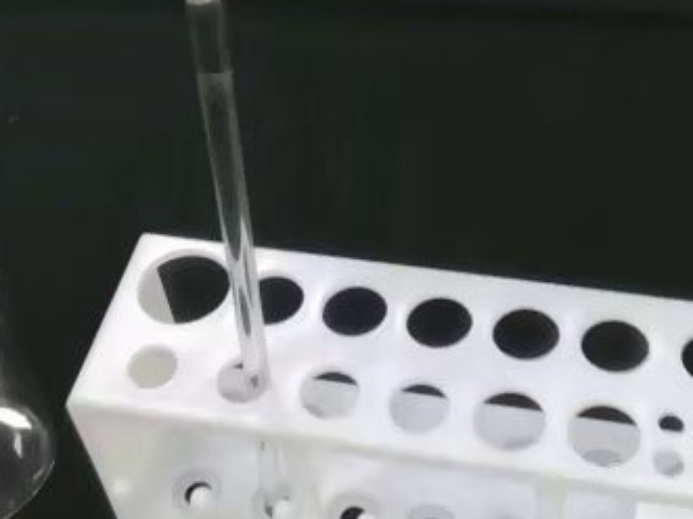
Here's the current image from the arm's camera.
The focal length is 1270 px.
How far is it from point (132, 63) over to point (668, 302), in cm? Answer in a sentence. Measured in 3D, the distance from point (132, 63) to point (668, 302) is 32.8 cm.
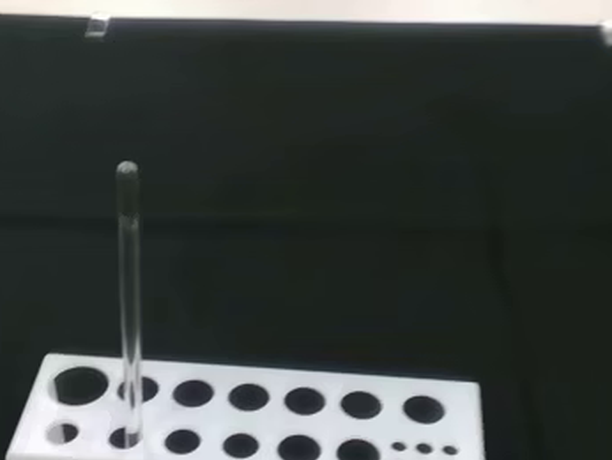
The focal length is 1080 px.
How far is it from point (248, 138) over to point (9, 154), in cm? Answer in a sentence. Measured in 3D, the distance from point (248, 138) to point (9, 154) is 19.3 cm.
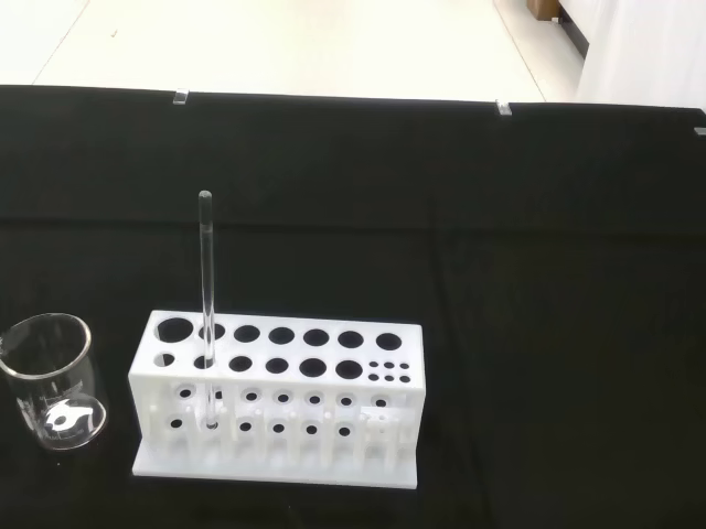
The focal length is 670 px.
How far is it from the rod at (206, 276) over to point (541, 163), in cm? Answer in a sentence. Measured in 3D, the distance from the rod at (206, 276) to point (541, 163) is 60.4 cm.
